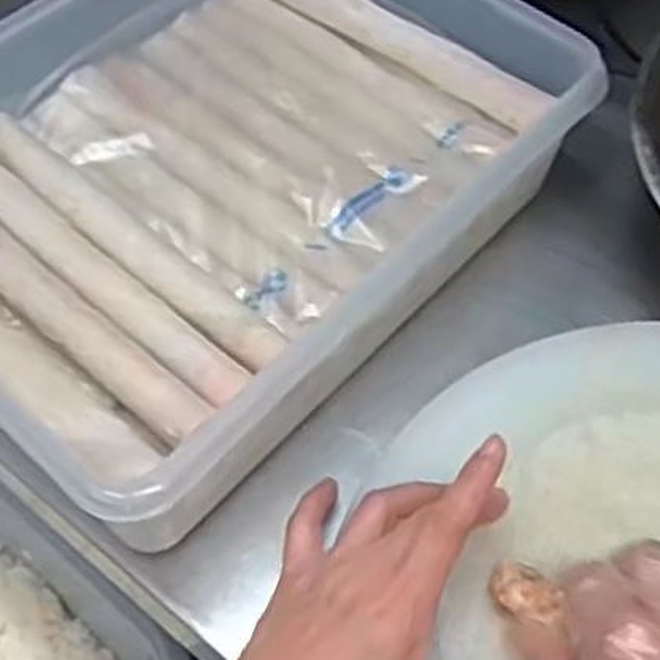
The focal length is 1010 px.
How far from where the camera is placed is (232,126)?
56.6cm

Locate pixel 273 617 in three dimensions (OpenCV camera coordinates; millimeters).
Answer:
(-24, 122, 436)

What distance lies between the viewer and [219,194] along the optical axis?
0.541 meters

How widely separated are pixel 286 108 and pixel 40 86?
138 millimetres

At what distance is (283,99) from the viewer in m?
0.577

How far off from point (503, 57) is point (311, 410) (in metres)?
0.225

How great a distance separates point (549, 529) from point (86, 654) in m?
0.322

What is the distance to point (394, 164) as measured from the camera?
0.555 meters

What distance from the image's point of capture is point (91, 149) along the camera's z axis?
0.558 metres

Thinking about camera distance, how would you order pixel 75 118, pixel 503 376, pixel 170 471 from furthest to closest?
pixel 75 118, pixel 503 376, pixel 170 471

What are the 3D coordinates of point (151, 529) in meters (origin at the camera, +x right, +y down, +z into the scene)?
(-0.083, 0.092, 0.474)

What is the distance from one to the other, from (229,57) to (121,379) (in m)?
0.230

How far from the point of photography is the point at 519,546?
18.59 inches

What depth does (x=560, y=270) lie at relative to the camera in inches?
24.64

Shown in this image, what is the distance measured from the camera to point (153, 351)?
1.520 ft

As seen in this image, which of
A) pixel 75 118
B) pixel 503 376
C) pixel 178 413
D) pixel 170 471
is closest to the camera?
pixel 170 471

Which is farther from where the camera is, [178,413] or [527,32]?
[527,32]

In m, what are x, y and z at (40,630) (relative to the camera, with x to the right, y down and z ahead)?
(-0.185, 0.191, 0.654)

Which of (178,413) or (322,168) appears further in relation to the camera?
(322,168)

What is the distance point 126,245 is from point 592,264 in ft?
0.972

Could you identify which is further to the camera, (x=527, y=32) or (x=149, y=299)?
(x=527, y=32)

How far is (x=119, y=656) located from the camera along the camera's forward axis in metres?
0.647

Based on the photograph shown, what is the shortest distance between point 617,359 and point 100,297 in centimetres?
26.1
